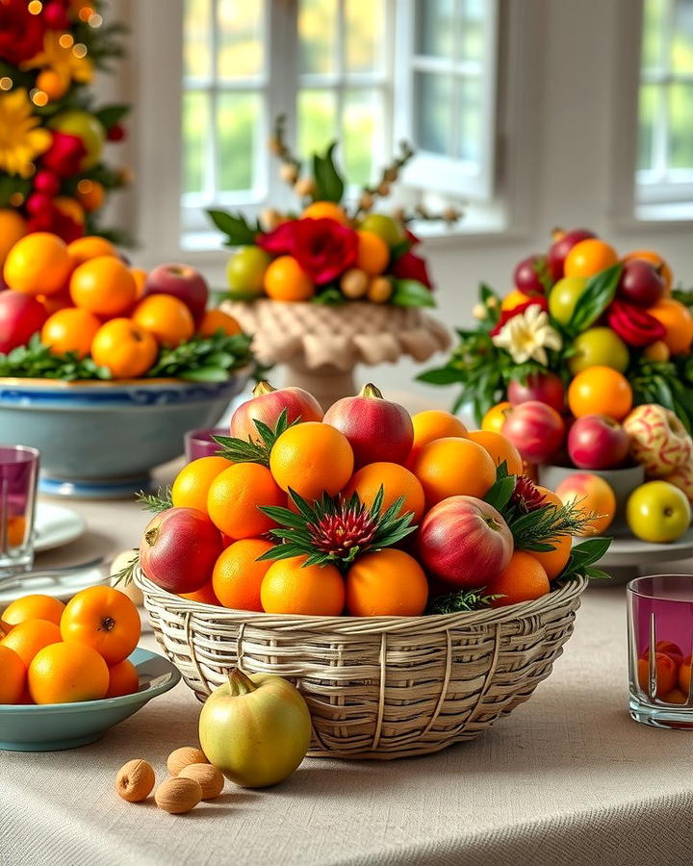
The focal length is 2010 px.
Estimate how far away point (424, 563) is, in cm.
164.7
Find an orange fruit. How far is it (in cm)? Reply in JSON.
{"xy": [453, 470], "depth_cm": 168.3}
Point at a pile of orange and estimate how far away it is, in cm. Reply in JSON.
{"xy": [336, 475], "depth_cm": 164.8}
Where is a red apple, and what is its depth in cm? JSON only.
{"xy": [465, 542], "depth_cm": 161.8}
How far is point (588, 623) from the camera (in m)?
2.10
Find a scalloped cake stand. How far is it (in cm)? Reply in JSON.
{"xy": [336, 339], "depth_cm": 296.2}
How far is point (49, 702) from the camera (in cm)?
166.4
